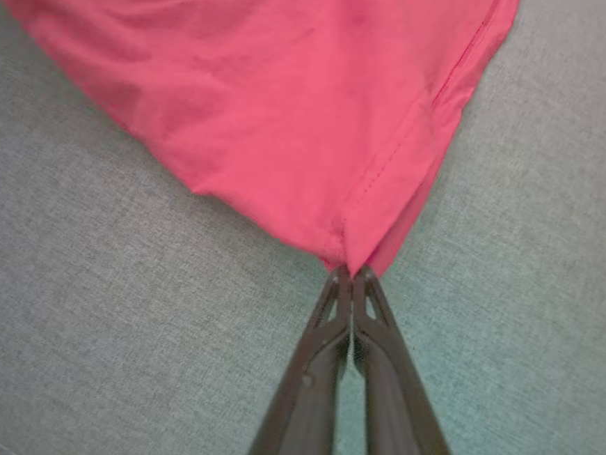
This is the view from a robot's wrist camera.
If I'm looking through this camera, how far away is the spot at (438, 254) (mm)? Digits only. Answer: 141
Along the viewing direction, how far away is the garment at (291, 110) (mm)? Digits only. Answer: 157
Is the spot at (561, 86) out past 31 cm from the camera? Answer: No.
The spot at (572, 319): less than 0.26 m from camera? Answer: Yes.
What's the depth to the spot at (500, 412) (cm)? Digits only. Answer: 12.1
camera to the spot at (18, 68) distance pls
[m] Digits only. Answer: 0.176
